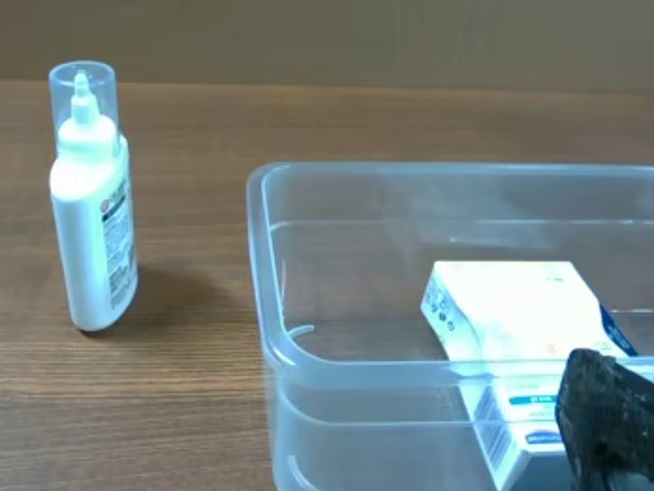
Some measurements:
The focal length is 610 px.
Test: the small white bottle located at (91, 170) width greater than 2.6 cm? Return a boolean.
true
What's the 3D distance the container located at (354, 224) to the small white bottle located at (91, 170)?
approximately 13.3 cm
